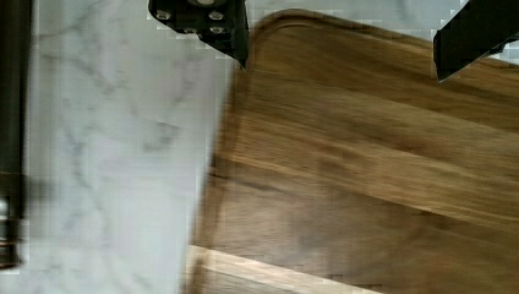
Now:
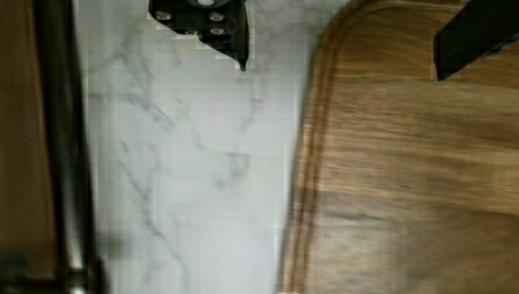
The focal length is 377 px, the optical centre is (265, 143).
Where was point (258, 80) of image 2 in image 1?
[192, 65]
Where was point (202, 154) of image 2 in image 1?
[135, 121]
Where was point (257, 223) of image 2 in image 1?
[175, 185]
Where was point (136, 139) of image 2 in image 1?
[77, 99]
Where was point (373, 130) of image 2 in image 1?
[282, 117]
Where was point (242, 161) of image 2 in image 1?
[170, 130]
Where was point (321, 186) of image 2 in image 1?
[235, 158]
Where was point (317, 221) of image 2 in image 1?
[229, 186]
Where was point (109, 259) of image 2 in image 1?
[33, 202]
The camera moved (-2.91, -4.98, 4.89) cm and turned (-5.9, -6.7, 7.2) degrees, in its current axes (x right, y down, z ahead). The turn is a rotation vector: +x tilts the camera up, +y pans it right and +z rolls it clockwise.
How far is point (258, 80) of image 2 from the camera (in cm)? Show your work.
Match in image 1: (192, 65)
Lens distortion: small
With the camera's turn undone = (192, 65) rotated by (5.9, 6.7, -7.2) degrees = (224, 32)
Disparity in y = 32 − 80 = -48 px
Pixels from centre = 32 − 143 = -111 px
Depth = (focal length × move down − pixels from centre × move ahead) ÷ disparity = (377 × (-4.98) − (-111) × 4.89) ÷ (-48) = (-1877.46 − (-542.79)) ÷ (-48) = -1334.67 ÷ (-48) = 27.8 cm
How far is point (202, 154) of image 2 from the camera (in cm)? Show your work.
Match in image 1: (135, 121)
Lens distortion: small
With the camera's turn undone = (135, 121) rotated by (5.9, 6.7, -7.2) degrees = (178, 97)
Disparity in y = 97 − 154 = -57 px
Pixels from centre = 97 − 143 = -46 px
Depth = (focal length × move down − pixels from centre × move ahead) ÷ disparity = (377 × (-4.98) − (-46) × 4.89) ÷ (-57) = (-1877.46 − (-224.94)) ÷ (-57) = -1652.52 ÷ (-57) = 29.0 cm
